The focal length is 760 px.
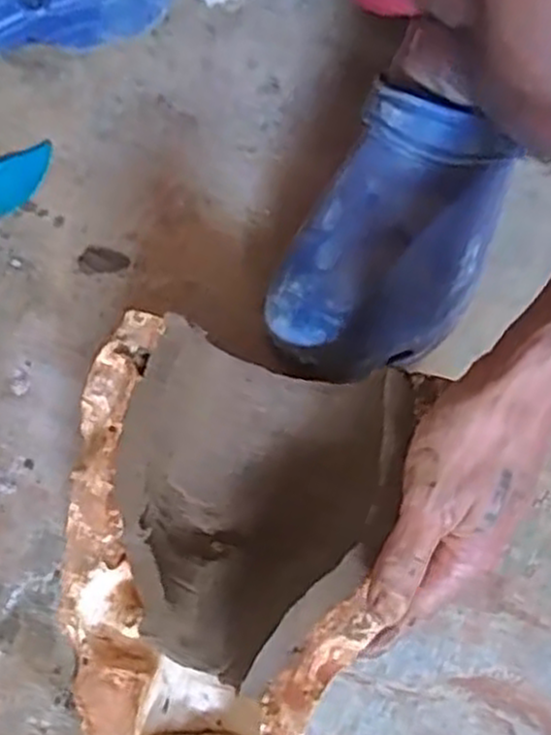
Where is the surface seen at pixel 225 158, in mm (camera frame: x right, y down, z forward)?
(-36, -136, 569)

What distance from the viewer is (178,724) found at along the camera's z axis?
36.8 cm

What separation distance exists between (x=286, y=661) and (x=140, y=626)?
0.248 feet

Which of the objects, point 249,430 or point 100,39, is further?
point 100,39

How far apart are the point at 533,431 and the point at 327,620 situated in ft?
0.419

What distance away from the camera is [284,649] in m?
0.354

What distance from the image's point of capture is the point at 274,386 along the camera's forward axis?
44.0 cm

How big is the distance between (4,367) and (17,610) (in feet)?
0.515

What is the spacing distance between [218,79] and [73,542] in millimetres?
361

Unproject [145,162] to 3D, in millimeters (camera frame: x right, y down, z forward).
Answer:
(-91, -133, 562)

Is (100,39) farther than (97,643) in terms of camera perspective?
Yes

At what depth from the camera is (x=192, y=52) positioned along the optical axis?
599mm

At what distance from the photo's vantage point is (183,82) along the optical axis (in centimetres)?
58.9

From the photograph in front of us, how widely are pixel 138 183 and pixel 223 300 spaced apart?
103 mm

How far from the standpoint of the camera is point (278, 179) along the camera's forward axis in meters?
0.561

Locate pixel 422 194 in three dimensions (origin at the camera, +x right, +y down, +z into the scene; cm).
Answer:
(8.3, -9.3, 48.1)

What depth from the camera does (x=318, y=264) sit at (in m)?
0.473

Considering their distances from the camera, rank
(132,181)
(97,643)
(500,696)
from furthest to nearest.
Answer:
(132,181)
(500,696)
(97,643)

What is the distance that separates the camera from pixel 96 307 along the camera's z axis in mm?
510

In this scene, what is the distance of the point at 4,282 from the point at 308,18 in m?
0.296

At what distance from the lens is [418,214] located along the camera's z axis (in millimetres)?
480

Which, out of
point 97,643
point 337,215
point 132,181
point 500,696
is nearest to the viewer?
point 97,643

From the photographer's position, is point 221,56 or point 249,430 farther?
point 221,56
